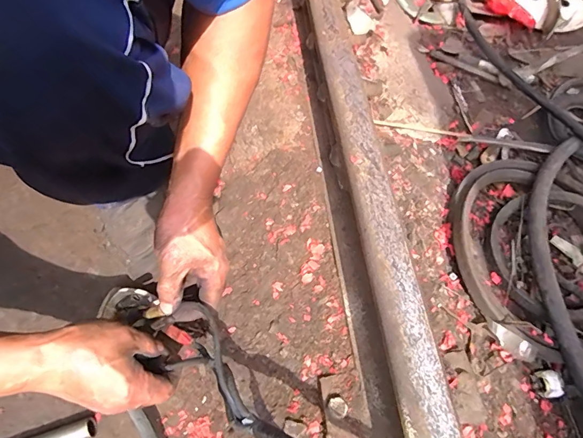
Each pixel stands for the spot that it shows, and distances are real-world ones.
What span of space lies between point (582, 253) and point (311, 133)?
0.385 metres

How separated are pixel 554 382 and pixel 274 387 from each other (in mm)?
301

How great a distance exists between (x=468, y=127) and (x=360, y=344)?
38.9 centimetres

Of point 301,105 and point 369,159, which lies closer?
point 369,159

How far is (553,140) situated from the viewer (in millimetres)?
589

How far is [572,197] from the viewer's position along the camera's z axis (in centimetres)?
51.6

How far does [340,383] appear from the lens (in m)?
0.389

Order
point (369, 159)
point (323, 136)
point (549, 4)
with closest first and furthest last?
point (369, 159) < point (323, 136) < point (549, 4)

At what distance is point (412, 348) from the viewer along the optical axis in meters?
0.323

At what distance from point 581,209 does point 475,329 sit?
25.1 centimetres

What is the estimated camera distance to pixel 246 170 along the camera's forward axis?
1.831 feet

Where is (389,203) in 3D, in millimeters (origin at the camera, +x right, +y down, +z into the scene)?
(97, -16, 388)

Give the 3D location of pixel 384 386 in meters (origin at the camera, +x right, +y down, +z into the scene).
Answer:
(0.089, 0.160, 0.375)

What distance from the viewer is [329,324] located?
16.43 inches

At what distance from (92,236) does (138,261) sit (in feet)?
0.375

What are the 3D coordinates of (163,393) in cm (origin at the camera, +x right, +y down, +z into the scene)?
(-12.1, 16.5, 37.1)

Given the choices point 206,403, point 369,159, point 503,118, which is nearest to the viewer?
point 369,159

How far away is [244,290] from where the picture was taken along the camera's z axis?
0.469 metres

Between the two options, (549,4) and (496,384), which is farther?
(549,4)

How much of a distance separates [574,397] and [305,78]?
51.2 centimetres

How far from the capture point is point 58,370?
326mm

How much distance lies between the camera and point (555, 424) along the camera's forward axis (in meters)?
0.418

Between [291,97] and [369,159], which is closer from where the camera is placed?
[369,159]
